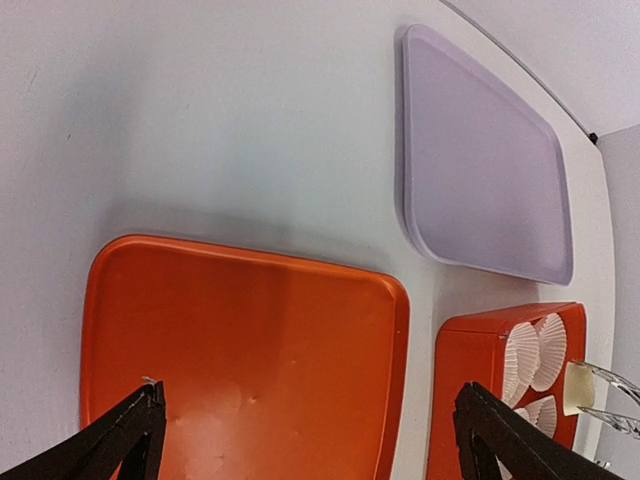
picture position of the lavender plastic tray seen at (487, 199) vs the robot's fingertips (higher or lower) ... higher
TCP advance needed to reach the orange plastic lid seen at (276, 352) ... 0.070 metres
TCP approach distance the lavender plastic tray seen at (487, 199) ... 0.207 metres
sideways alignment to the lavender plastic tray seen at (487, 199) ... right 0.162 metres
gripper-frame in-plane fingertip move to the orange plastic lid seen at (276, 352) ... left 0.018 metres, down 0.046 metres
